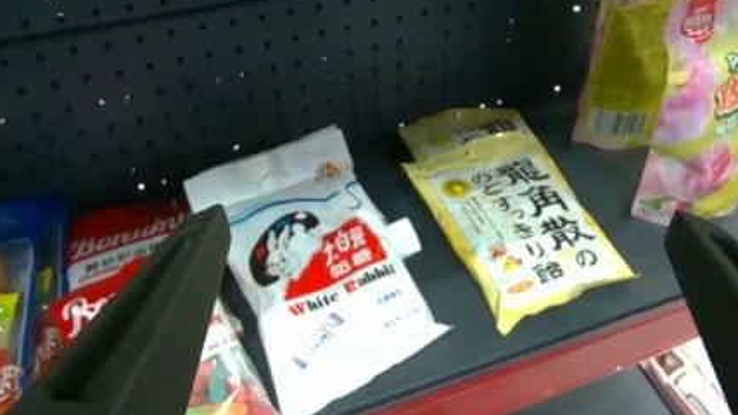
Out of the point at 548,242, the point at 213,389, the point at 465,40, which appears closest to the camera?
the point at 213,389

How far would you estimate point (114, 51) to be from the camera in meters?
0.464

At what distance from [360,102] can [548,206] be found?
208 mm

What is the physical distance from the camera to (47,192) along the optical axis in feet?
1.701

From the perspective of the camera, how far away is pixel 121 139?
0.510 meters

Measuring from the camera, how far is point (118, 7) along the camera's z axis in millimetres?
446

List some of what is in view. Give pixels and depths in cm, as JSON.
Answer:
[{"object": "snack bags", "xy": [524, 218], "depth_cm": 47.7}]

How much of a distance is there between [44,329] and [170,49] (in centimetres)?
23.5

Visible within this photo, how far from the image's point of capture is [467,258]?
1.519ft

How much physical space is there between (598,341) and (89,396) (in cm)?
42.4

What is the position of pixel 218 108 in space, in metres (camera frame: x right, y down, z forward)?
(-0.132, -0.086, 0.522)

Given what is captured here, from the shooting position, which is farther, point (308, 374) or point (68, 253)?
point (68, 253)

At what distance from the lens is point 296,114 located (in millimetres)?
552

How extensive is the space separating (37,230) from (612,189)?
1.683 ft

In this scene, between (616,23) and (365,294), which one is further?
(616,23)

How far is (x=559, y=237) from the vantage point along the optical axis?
1.537 ft

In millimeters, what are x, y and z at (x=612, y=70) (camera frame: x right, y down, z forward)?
(227, -127, 526)

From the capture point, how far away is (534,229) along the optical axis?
47.2 centimetres
